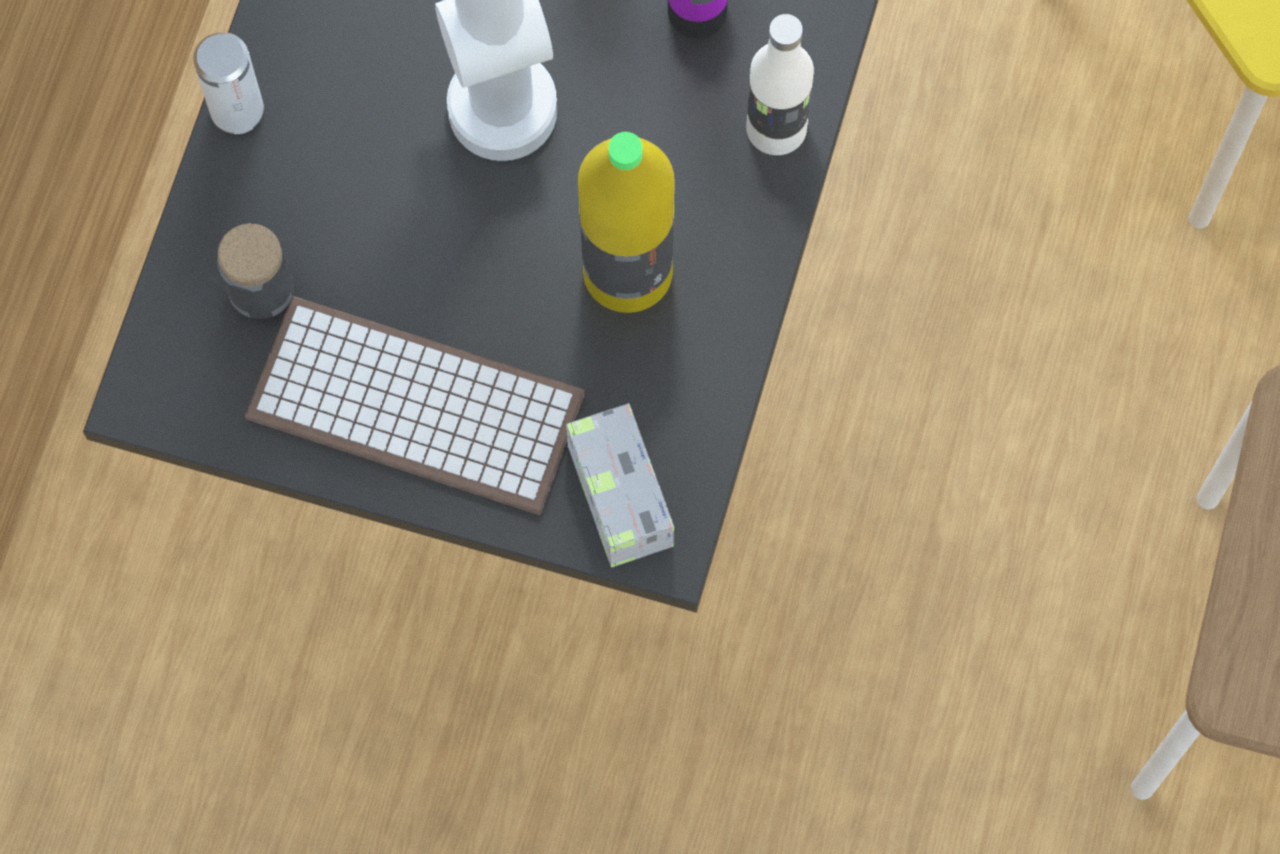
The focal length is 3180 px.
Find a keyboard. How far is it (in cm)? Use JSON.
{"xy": [415, 405], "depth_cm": 305.9}
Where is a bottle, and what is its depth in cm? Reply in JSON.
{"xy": [626, 222], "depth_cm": 288.0}
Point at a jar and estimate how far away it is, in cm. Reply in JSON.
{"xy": [255, 271], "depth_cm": 300.9}
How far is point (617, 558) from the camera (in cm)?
300.4
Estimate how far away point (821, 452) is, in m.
4.003
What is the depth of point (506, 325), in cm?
310.1
